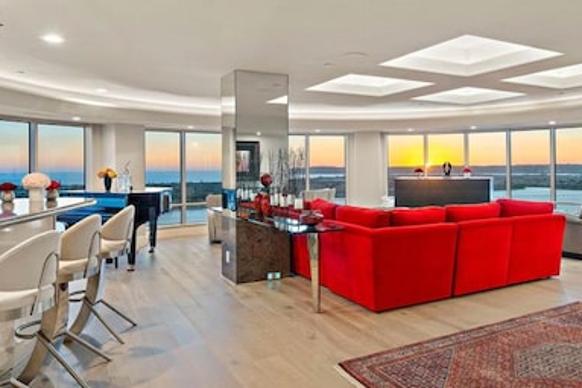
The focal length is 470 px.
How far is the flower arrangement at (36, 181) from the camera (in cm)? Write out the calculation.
Edge pixels: (21, 181), (51, 180)
True span ≈ 24.0 cm
Span in the image = √((51 - 21)² + (181 - 180)²) = 30 px
Depth = focal length · true span / span in the image = 470 · 24.0 / 30 = 376.0 cm
